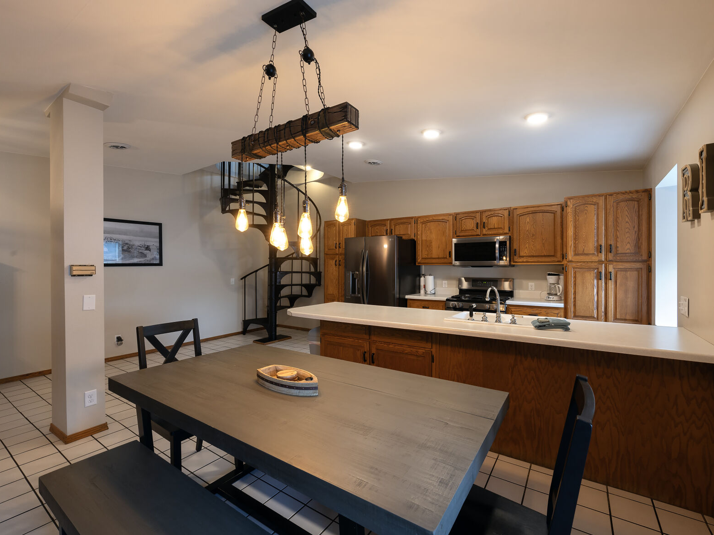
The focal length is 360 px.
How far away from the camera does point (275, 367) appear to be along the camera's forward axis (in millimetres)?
1948

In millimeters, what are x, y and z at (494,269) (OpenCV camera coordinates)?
(1896, 32, 4855)

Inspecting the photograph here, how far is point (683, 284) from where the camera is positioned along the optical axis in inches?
91.2

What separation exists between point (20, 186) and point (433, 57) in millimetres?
4822

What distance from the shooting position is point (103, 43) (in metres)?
2.08

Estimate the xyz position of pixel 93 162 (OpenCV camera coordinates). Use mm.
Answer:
(-2027, -807, 2875)

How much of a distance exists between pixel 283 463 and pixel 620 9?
2326 millimetres

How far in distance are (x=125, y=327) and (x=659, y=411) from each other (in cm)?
582

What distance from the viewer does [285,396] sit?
5.56ft

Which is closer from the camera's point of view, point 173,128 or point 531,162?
point 173,128

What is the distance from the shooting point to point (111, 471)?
5.07 feet

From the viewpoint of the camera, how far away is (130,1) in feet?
5.66

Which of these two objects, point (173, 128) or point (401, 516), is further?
point (173, 128)

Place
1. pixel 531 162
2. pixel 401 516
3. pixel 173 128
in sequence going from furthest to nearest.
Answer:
1. pixel 531 162
2. pixel 173 128
3. pixel 401 516

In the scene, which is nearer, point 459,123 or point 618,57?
point 618,57

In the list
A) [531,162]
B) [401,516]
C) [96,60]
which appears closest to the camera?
[401,516]

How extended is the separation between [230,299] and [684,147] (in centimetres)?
627

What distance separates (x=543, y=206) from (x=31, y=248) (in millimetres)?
6012

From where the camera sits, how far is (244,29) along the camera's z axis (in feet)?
6.28

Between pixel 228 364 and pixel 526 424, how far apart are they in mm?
1959

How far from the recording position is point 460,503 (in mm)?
986

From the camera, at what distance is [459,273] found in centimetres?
516

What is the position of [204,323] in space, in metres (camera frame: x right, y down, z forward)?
(-2.51, 0.94, 6.08)
